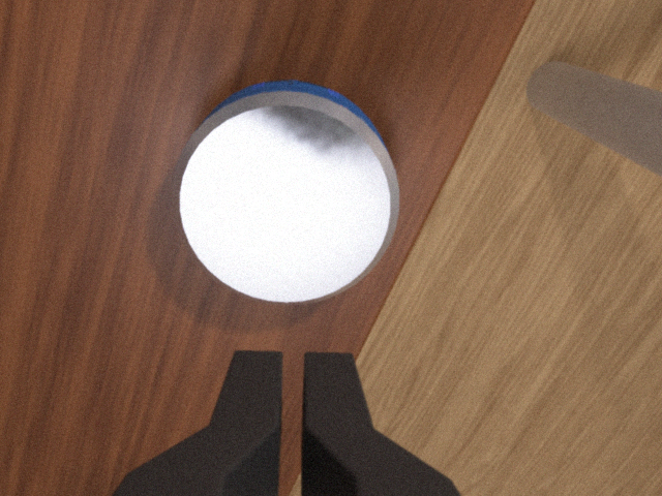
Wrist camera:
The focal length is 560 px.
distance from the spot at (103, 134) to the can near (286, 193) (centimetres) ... 8
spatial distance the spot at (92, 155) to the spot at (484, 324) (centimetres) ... 113
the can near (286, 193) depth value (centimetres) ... 20
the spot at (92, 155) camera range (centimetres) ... 23
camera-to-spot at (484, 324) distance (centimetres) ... 125
